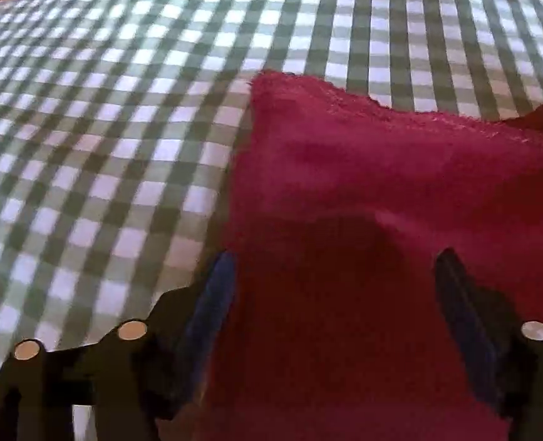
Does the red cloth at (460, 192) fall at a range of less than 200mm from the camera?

yep

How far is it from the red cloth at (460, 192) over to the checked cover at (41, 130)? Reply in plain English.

Straight-line distance, the red cloth at (460, 192) to the checked cover at (41, 130): 249mm.

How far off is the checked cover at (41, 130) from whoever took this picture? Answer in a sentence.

The distance between the lens and the checked cover at (41, 130) is 216mm.

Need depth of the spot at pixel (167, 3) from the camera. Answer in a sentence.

From the lens, the spot at pixel (167, 3) is about 285mm away.

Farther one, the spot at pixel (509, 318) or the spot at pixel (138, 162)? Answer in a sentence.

Of the spot at pixel (509, 318) and the spot at pixel (138, 162), the one with the larger depth is the spot at pixel (138, 162).

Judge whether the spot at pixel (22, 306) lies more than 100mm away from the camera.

yep

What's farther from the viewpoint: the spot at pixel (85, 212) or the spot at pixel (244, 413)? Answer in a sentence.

Of the spot at pixel (85, 212) and the spot at pixel (244, 413), the one sitting further away is the spot at pixel (85, 212).

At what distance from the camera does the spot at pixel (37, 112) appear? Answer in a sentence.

From the viewpoint of this photo, the spot at pixel (37, 112) is 226mm away.

